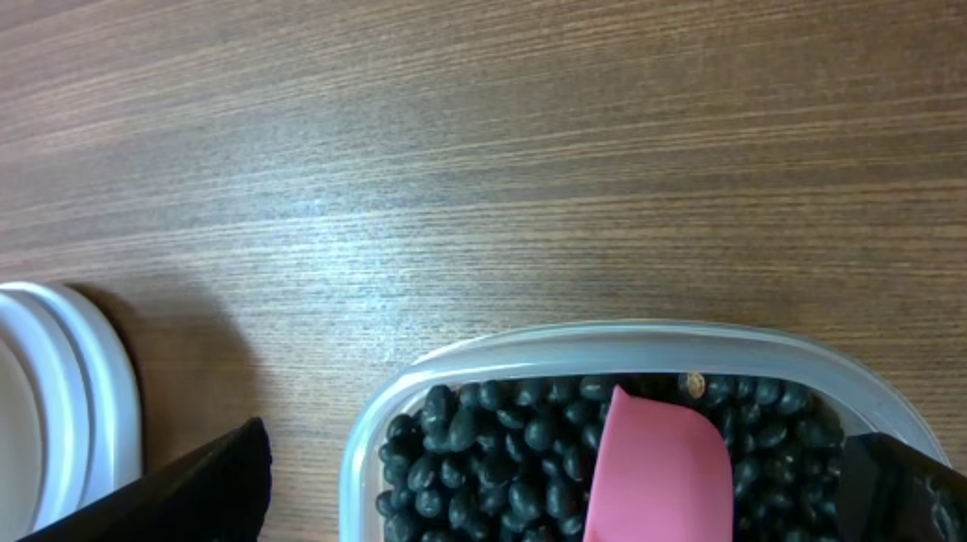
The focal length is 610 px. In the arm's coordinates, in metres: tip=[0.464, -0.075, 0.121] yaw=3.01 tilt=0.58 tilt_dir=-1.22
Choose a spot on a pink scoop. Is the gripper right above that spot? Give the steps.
Pink scoop: pixel (658, 511)
Going straight down, the gripper lands at: (641, 390)
Gap right in the image ≈ 0.006 m
Gap up in the image ≈ -0.024 m
Image right, in the arm's axes = (cos(yaw), sin(yaw)) = (cos(3.01), sin(3.01)) = (-0.991, 0.131)
Image up, in the arm's axes = (-sin(yaw), cos(yaw)) = (-0.131, -0.991)
Move = gap right × image right + gap up × image up = 0.006 × (-0.991, 0.131) + (-0.024) × (-0.131, -0.991) = (-0.003, 0.025) m
New position = tip + move = (0.464, -0.075) + (-0.003, 0.025) = (0.461, -0.050) m
Distance to move = √((-0.003)² + 0.025²) = 0.025 m
Lined up (within 0.02 m)? 0.025 ≥ 0.02, so no
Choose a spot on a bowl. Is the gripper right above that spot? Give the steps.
Bowl: pixel (589, 349)
Going straight down, the gripper lands at: (641, 390)
Gap right in the image ≈ -0.013 m
Gap up in the image ≈ 0.011 m
Image right, in the arm's axes = (cos(yaw), sin(yaw)) = (cos(3.01), sin(3.01)) = (-0.991, 0.131)
Image up, in the arm's axes = (-sin(yaw), cos(yaw)) = (-0.131, -0.991)
Move = gap right × image right + gap up × image up = -0.013 × (-0.991, 0.131) + 0.011 × (-0.131, -0.991) = (0.011, -0.013) m
New position = tip + move = (0.464, -0.075) + (0.011, -0.013) = (0.475, -0.088) m
Distance to move = √(0.011² + (-0.013)²) = 0.017 m
Lined up (within 0.02 m)? 0.017 < 0.02, so yes
